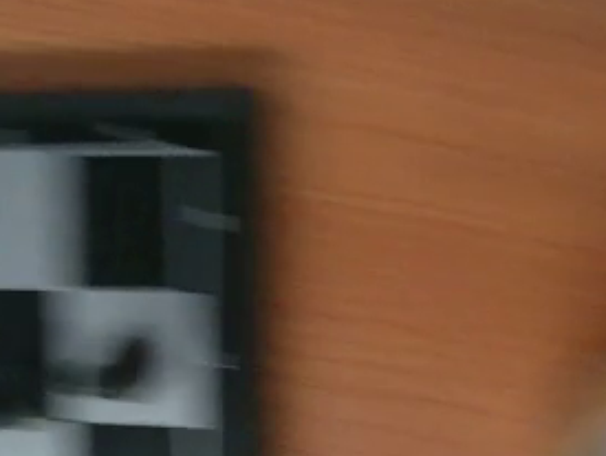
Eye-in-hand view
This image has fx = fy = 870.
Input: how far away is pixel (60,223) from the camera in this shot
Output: About 0.210 meters.
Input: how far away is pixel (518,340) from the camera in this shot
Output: About 0.198 meters.
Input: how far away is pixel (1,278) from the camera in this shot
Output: About 0.214 meters.
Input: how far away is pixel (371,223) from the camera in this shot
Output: About 0.208 meters.
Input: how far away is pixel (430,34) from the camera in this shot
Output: About 0.205 meters.
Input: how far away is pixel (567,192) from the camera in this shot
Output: About 0.196 meters.
